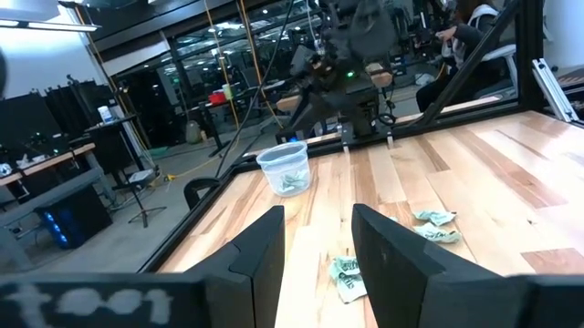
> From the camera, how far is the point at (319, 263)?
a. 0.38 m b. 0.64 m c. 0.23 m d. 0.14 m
a. 0.38 m
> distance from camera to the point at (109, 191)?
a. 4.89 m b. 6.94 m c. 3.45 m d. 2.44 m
c. 3.45 m
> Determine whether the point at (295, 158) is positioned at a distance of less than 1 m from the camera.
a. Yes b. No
a. Yes
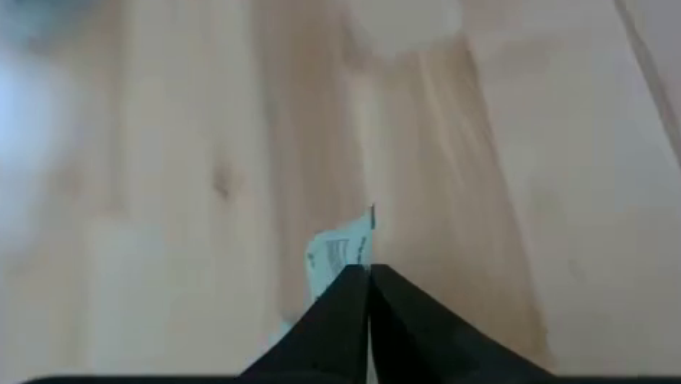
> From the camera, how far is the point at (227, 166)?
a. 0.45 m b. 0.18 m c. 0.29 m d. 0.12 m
b. 0.18 m
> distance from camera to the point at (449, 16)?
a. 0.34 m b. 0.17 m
b. 0.17 m
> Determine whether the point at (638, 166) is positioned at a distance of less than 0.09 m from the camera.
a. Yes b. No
b. No
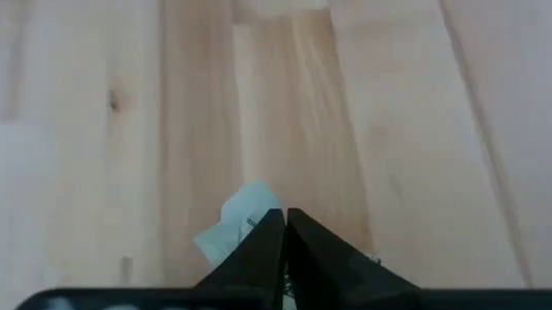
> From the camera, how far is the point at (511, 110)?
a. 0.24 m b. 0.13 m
b. 0.13 m
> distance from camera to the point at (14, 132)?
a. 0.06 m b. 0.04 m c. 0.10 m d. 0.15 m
d. 0.15 m
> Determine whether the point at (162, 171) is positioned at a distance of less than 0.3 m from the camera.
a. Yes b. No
a. Yes
